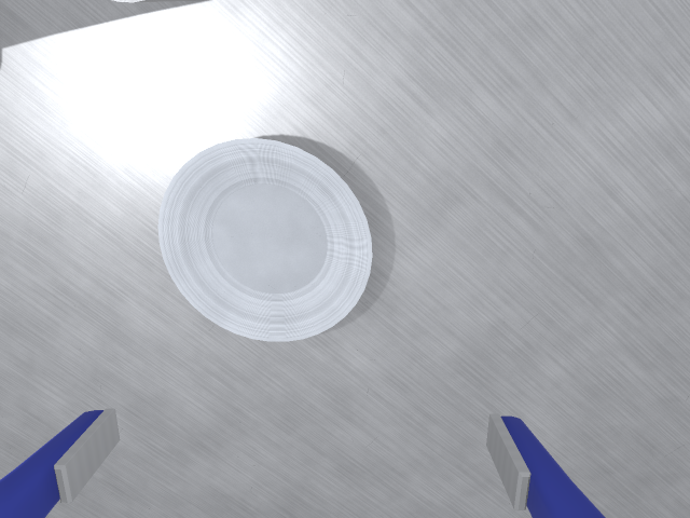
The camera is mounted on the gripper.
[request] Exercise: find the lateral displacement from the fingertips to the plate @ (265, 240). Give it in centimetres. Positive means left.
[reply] 5.6
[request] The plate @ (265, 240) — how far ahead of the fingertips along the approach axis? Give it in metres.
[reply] 0.251
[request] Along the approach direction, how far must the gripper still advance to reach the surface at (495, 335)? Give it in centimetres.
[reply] 24.8
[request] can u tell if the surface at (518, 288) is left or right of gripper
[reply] right
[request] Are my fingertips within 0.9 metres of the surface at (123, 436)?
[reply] yes
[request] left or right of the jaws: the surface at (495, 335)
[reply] right
